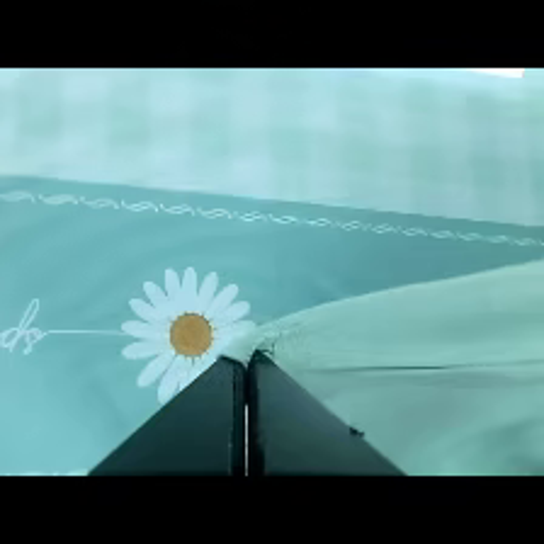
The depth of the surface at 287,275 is 21.2 inches.
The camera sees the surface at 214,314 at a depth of 20.0 inches.
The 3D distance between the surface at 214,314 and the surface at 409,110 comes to 12.1 inches.
